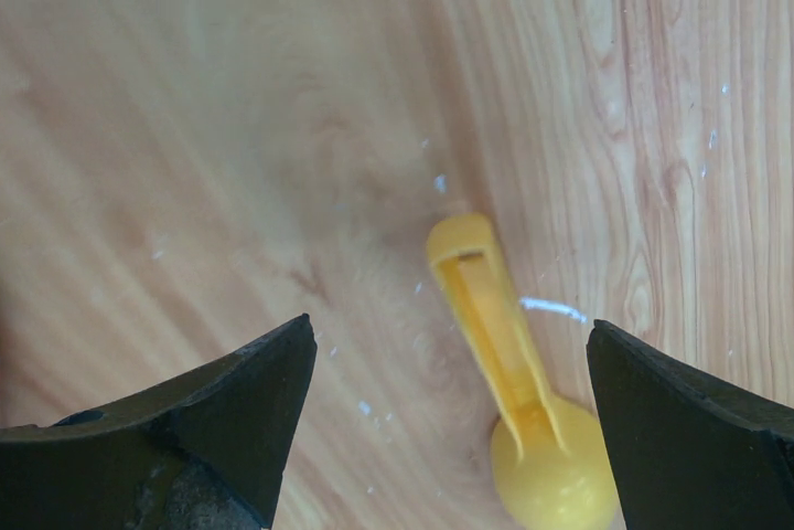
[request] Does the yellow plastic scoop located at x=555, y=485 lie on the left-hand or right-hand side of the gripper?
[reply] Right
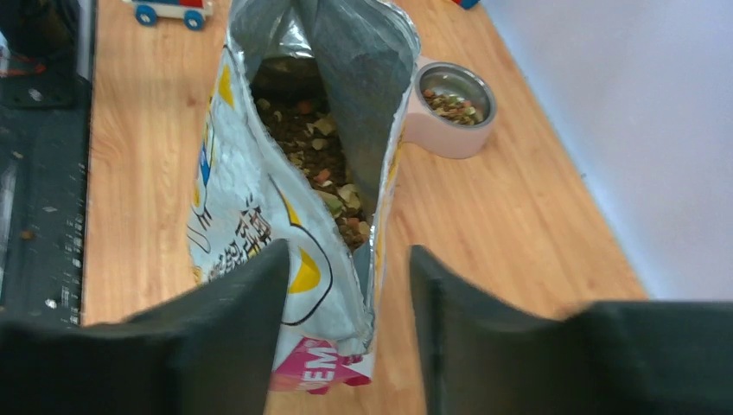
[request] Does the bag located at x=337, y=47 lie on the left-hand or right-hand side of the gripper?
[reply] Left
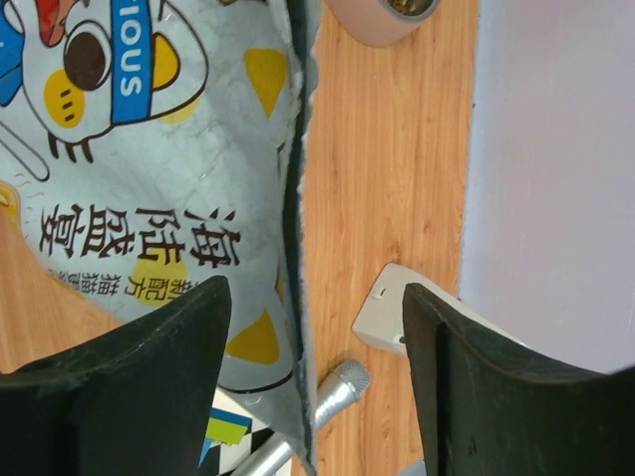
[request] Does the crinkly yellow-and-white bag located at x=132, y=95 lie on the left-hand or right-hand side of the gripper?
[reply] Left
